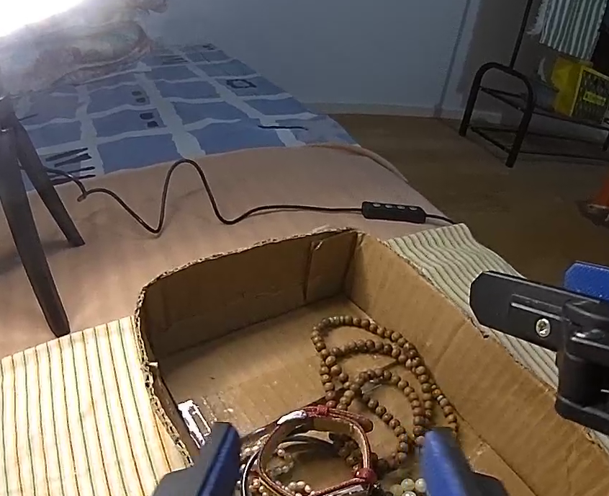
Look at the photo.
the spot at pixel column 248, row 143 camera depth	62.4 cm
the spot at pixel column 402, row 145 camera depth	163.4 cm
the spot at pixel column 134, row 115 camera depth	71.3 cm
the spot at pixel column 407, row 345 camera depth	28.4 cm
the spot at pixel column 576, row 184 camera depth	167.5 cm
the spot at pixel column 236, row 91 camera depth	87.8 cm
